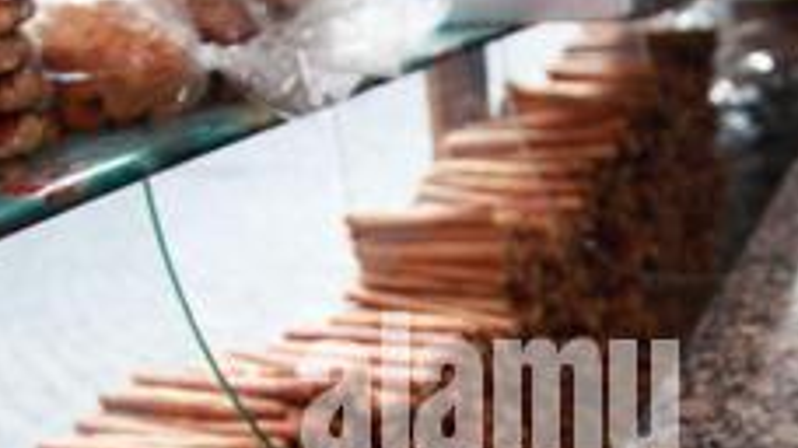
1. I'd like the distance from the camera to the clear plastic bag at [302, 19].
Somewhere near 61.9 in.
